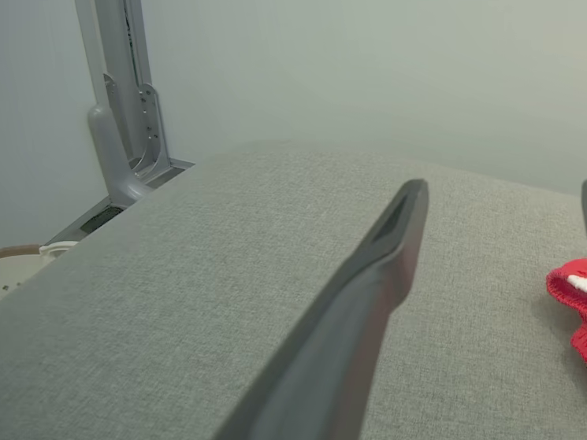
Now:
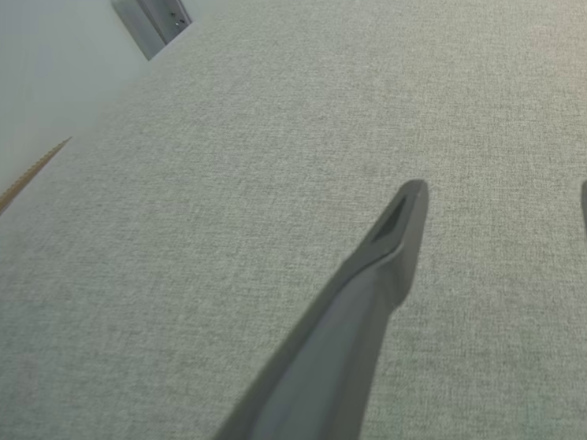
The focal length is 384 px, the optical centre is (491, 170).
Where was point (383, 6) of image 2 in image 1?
[346, 227]
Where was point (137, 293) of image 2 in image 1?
out of view
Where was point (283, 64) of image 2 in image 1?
[222, 293]
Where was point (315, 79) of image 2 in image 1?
[249, 324]
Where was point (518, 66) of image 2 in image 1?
[462, 337]
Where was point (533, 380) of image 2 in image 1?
out of view
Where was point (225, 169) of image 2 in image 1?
out of view
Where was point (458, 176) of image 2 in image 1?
out of view
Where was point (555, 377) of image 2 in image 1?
out of view
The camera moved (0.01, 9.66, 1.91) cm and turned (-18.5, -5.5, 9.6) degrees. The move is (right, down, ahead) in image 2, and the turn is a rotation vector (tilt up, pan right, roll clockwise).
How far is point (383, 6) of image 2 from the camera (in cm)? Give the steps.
Match in image 1: (346, 227)
Lens distortion: small
With the camera's turn undone = (346, 227) rotated by (18.5, 5.5, -9.6) degrees = (388, 122)
Disparity in y = 122 - 6 = 116 px
Pixels from centre = 122 - 170 = -48 px
Depth = (focal length * move down - pixels from centre * move ahead) / disparity = (384 * 9.66 - (-48) * 1.91) / 116 = (3709.44 - (-91.68)) / 116 = 3801.12 / 116 = 32.8 cm
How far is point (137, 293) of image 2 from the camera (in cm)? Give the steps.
Match in image 1: out of view, so can't triangulate
Depth by eye ~ 15.9 cm
